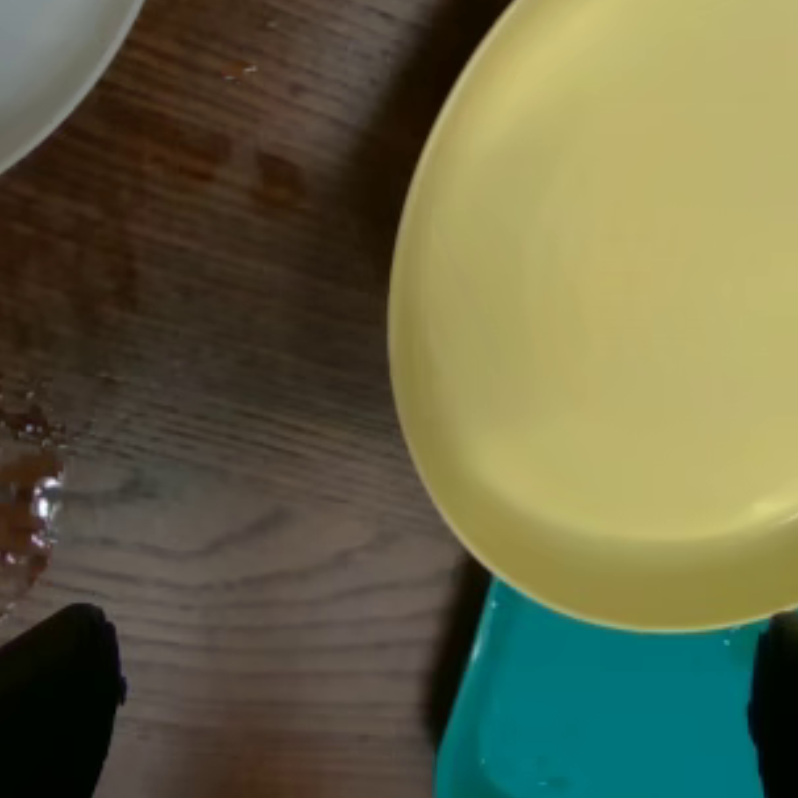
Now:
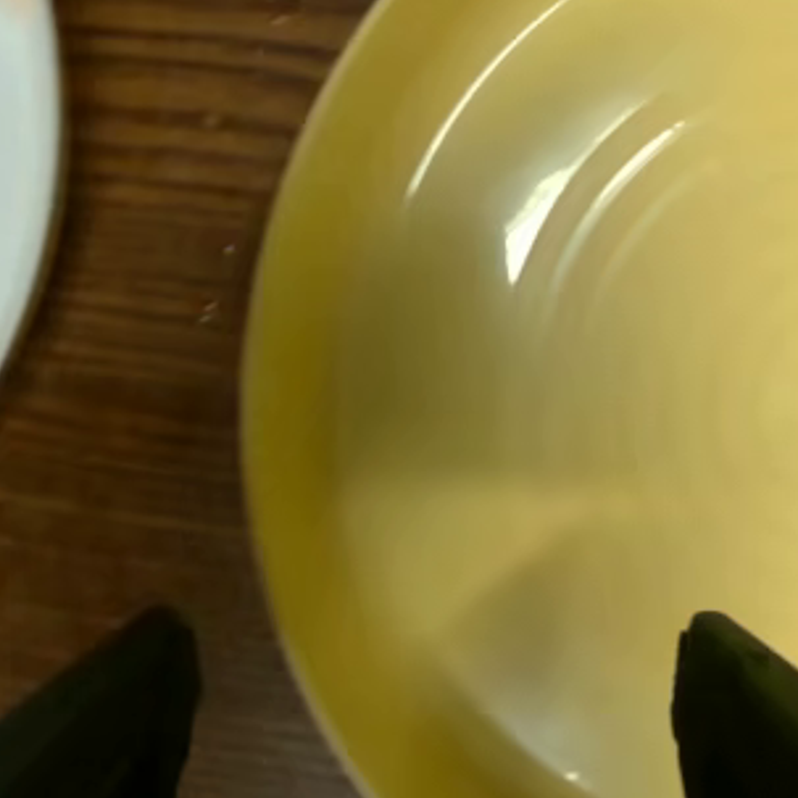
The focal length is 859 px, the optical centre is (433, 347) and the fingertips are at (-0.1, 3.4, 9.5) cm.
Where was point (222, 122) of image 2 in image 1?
out of view
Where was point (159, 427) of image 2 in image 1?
[184, 162]
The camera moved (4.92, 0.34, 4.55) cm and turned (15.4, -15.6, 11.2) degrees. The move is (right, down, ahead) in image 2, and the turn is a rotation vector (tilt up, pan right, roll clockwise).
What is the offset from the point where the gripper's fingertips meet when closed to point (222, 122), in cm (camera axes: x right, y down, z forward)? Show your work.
In image 1: out of view, so can't triangulate
Depth ≈ 15.9 cm
Right of the camera = (x − centre x) × depth ÷ focal length = (222 − 433) × 15.9 ÷ 859 = -3.9 cm
Down from the camera = (y − centre y) × depth ÷ focal length = (122 − 347) × 15.9 ÷ 859 = -4.2 cm
Offset = (right, down, depth) − fingertips = (-3.9, -4.2, 15.9) − (-0.1, 3.4, 9.5) = (-3.8, -7.6, 6.4) cm
Is that point where the fingertips would close? no
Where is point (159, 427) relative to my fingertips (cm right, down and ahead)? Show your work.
In image 1: (184, 162)
Lens distortion: small
Corrected for the turn = (184, 162) rotated by (-15.4, 15.6, -11.2) degrees = (419, 425)
Shift in x = 419 − 159 = 260 px
Pixels from centre = 419 − 433 = -14 px
Depth = (focal length × move right − pixels from centre × move ahead) ÷ shift = (859 × 4.92 − (-14) × 4.55) ÷ 260 = (4226.28 − (-63.7)) ÷ 260 = 4289.98 ÷ 260 = 16.5 cm
Right of the camera = (x − centre x) × depth ÷ focal length = (159 − 433) × 16.5 ÷ 859 = -5.3 cm
Down from the camera = (y − centre y) × depth ÷ focal length = (427 − 347) × 16.5 ÷ 859 = 1.5 cm
Offset = (right, down, depth) − fingertips = (-5.3, 1.5, 16.5) − (-0.1, 3.4, 9.5) = (-5.2, -1.9, 7.0) cm
Is that point where the fingertips would close? no
